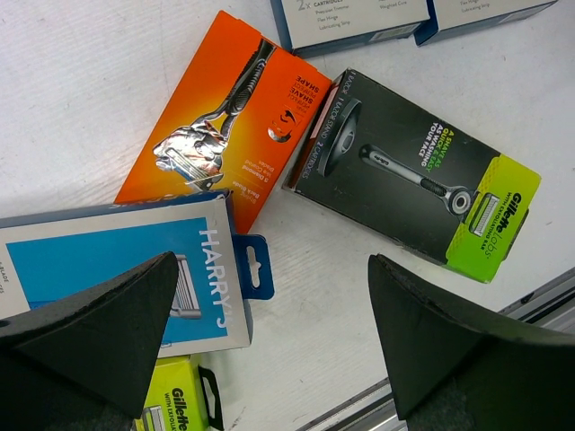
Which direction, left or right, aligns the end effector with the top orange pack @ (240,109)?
Left
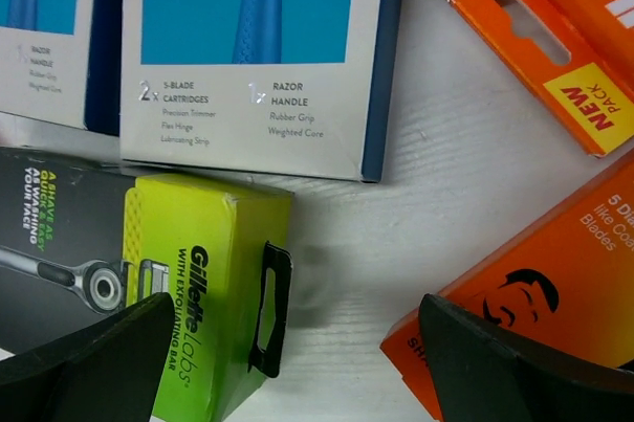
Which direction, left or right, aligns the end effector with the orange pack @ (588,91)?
Right
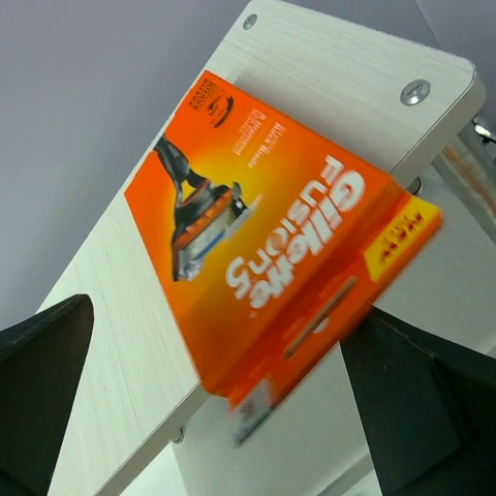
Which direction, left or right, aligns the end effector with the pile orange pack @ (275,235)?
Right
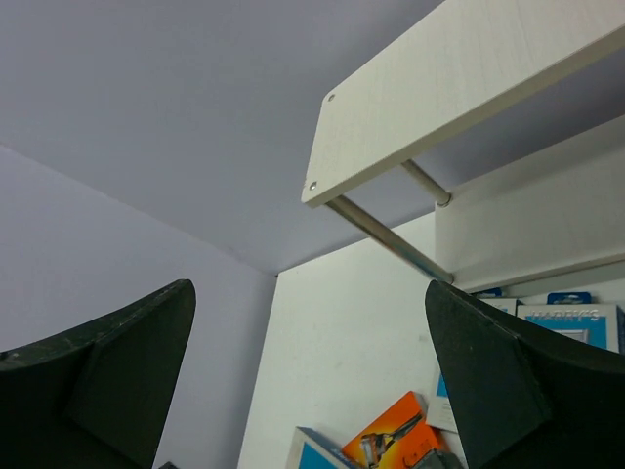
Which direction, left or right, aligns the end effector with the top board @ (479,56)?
Right
